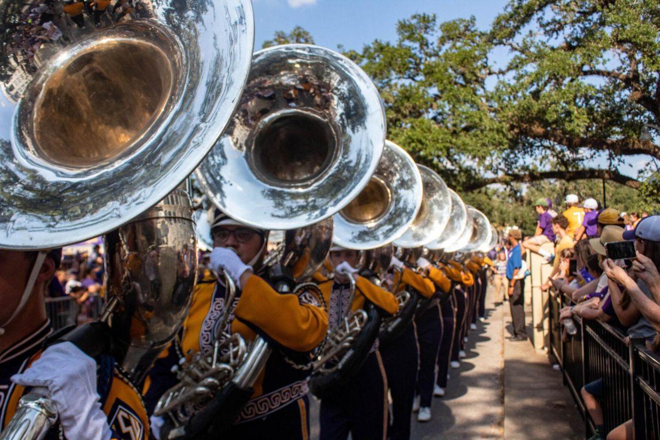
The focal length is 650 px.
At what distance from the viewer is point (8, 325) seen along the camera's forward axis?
156 centimetres

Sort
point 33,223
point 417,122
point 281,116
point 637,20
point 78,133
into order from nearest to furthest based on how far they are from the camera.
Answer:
point 33,223 → point 78,133 → point 281,116 → point 637,20 → point 417,122

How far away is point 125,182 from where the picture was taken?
1.41m

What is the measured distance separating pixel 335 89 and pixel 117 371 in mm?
1836

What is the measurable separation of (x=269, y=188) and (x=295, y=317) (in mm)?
607

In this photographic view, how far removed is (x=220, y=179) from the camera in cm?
284

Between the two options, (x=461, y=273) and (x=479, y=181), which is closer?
(x=461, y=273)

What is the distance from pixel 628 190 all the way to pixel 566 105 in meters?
10.7

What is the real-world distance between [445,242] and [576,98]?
721cm

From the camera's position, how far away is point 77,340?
1.54m

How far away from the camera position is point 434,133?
45.5 ft

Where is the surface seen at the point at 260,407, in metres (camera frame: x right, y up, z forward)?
(-0.30, -0.82, 2.80)

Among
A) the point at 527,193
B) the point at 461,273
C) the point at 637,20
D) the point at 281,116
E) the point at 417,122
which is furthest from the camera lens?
the point at 527,193

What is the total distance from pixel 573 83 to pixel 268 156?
37.6ft

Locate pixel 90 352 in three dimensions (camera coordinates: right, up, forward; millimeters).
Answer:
(-572, -317, 1540)

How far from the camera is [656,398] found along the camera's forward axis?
2.44m

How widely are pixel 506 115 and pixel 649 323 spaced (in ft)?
37.3

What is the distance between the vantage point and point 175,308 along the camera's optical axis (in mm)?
1816

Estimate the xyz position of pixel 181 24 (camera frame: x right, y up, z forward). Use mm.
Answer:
(-394, 517, 1707)

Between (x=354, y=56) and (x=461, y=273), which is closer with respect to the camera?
(x=461, y=273)

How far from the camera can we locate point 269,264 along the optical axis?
9.87ft

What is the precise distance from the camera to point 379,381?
398 cm

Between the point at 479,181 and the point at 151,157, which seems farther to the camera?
the point at 479,181
